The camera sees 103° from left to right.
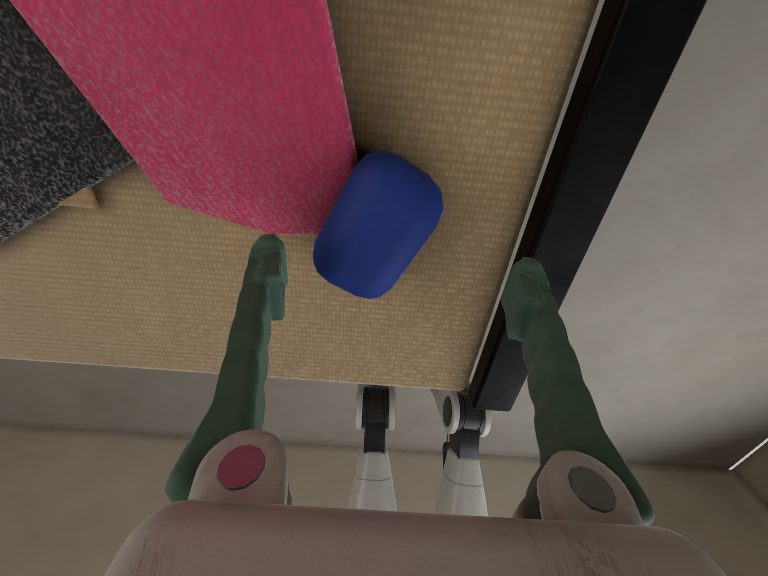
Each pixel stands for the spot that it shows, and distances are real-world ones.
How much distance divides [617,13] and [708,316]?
1.54 m

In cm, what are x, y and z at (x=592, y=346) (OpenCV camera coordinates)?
(85.7, 24.0, 125.3)

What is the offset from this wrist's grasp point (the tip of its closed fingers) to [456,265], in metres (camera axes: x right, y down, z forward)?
(0.048, -0.007, 0.061)

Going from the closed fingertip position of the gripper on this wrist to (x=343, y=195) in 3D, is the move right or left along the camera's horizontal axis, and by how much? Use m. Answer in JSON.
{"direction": "left", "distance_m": 0.031}

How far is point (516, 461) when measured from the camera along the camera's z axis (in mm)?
1644

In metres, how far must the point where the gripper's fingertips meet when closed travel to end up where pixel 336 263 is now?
0.04

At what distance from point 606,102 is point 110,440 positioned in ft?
7.26

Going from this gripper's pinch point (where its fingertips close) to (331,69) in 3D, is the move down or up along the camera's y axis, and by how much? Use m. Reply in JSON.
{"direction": "up", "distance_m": 0.090}

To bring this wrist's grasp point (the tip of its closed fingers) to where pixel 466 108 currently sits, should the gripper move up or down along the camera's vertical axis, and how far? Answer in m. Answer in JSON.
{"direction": "up", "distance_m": 0.097}

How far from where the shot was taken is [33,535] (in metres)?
1.20

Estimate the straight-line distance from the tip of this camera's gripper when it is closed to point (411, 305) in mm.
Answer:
86

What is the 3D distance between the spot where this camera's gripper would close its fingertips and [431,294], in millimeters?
83

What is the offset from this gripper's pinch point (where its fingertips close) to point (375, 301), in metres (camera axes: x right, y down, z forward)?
(-0.015, 0.021, 0.079)

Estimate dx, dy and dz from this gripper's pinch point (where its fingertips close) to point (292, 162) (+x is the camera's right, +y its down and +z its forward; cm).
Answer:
(-6.2, -6.3, 0.2)

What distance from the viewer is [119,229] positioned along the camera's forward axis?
22.5 centimetres

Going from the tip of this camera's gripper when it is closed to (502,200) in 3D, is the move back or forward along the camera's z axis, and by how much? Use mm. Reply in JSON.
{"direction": "forward", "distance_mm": 35}

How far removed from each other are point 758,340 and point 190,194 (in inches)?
76.88

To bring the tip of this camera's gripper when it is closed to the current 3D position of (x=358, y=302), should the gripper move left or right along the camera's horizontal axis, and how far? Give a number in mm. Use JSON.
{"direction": "left", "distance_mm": 29}

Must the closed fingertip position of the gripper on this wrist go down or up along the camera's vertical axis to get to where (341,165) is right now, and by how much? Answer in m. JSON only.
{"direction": "up", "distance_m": 0.061}

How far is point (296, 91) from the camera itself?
0.15 m
